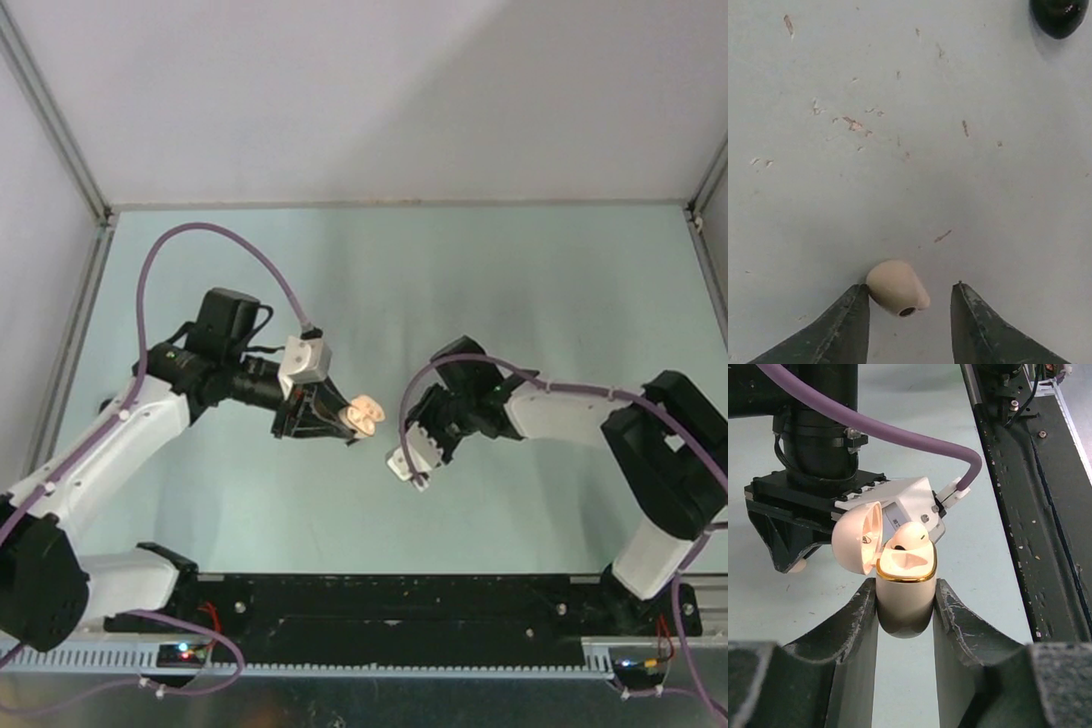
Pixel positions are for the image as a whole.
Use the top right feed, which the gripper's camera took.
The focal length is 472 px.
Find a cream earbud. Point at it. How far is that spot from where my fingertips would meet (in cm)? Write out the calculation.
Where the fingertips would meet: at (907, 292), depth ≈ 14.9 cm
Cream earbud: at (895, 286), depth ≈ 14.3 cm
Forward = object depth − fingertip depth = 14.3 − 14.9 = -0.6 cm
Right of the fingertips ≈ -0.4 cm
Down from the fingertips ≈ -0.2 cm
Total distance = √(forward² + right² + down²) = √((-0.6)² + (-0.4)² + (-0.2)²) = 0.7 cm
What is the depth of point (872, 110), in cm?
12.4
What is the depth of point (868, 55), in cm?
11.6
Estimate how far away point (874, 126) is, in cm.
12.6
